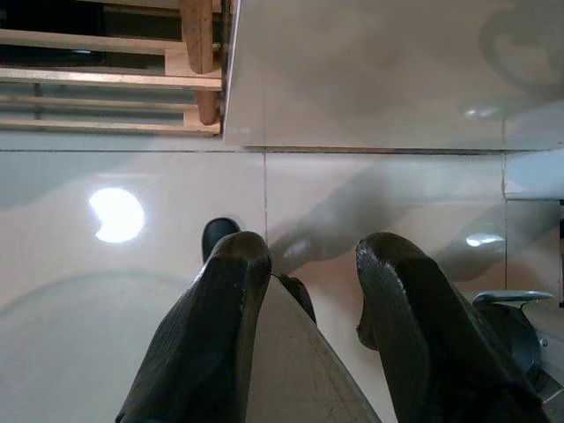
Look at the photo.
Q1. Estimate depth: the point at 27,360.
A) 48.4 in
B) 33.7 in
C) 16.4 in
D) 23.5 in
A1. D

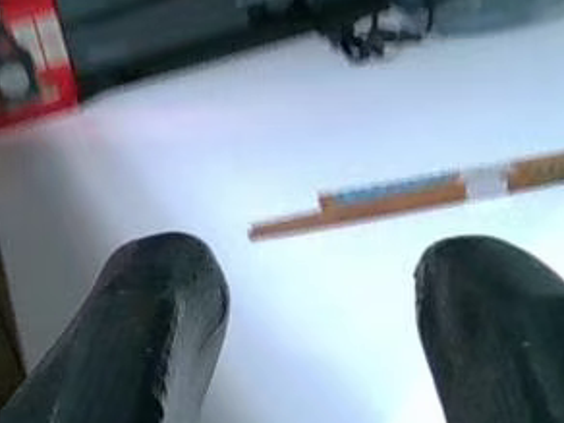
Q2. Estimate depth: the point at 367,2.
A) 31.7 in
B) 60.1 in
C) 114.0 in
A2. A

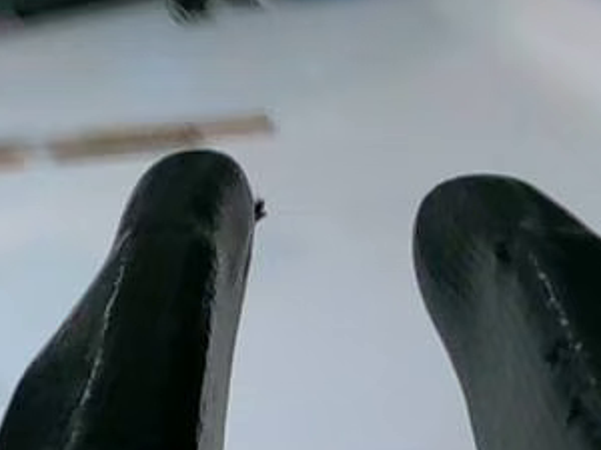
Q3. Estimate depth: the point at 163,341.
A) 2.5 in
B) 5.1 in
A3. A

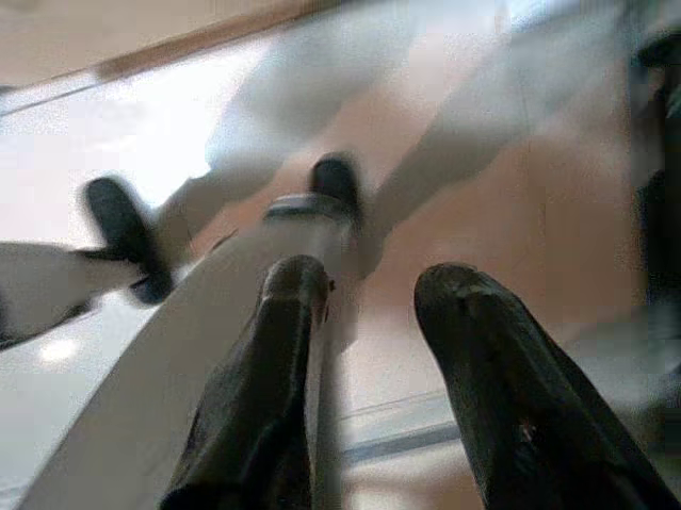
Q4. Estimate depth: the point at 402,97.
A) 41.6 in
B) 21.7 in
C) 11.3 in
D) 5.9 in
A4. B

